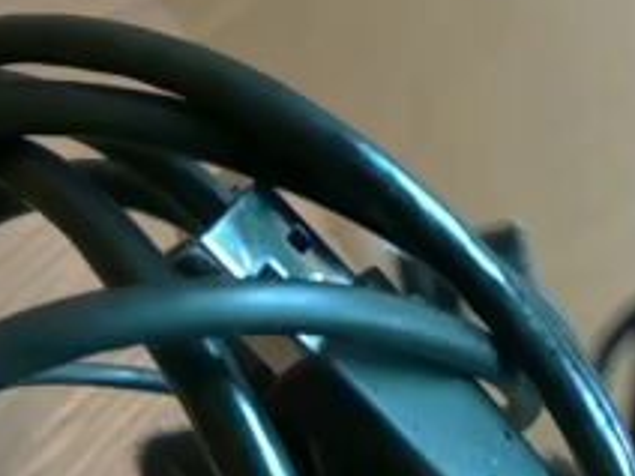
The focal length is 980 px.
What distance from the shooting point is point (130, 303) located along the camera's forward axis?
7.7 centimetres

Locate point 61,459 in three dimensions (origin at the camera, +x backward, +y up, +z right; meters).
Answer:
(-0.512, -0.114, -0.132)

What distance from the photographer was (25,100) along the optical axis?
0.09 m

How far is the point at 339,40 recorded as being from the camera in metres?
0.90

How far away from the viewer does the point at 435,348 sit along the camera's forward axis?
9.0cm

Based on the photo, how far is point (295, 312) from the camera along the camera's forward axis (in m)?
0.08

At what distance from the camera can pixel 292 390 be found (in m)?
0.09

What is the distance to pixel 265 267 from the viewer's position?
95 millimetres

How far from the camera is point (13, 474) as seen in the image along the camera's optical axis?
48.2cm

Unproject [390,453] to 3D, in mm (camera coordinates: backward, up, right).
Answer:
(-86, -19, 6)

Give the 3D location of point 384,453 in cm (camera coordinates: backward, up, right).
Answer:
(-8.6, -1.9, 0.6)

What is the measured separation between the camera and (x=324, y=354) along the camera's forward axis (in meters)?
0.09
